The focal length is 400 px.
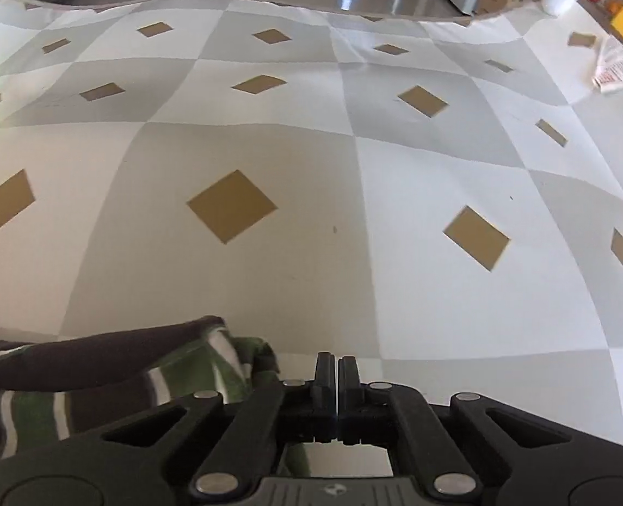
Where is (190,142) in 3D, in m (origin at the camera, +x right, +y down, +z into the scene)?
(-0.087, -0.080, 0.277)

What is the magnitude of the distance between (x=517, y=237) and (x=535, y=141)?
0.577 feet

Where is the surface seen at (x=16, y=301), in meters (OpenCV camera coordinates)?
(-0.168, 0.025, 0.184)

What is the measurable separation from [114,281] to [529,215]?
0.299 metres

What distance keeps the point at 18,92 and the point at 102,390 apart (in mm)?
423

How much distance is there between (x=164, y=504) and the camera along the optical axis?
51 mm

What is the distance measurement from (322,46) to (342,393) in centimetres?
51.3

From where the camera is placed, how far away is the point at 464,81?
0.440 metres

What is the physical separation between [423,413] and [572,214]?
12.25 inches

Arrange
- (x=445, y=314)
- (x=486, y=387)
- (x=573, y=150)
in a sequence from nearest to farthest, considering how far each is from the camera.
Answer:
(x=486, y=387)
(x=445, y=314)
(x=573, y=150)

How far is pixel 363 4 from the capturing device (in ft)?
5.521

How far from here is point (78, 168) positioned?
0.821 feet

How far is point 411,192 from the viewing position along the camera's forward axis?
0.926ft

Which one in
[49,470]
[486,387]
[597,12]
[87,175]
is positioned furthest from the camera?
[597,12]

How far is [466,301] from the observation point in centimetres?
22.9

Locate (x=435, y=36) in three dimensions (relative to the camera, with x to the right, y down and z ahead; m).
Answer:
(0.202, -0.368, 0.591)

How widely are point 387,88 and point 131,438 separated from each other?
399 millimetres

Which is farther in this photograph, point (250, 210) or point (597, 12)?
point (597, 12)

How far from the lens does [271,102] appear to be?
0.337m

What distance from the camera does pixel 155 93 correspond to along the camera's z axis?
0.361m

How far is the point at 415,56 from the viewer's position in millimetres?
502

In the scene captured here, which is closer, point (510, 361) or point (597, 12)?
point (510, 361)

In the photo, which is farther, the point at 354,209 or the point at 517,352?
the point at 354,209
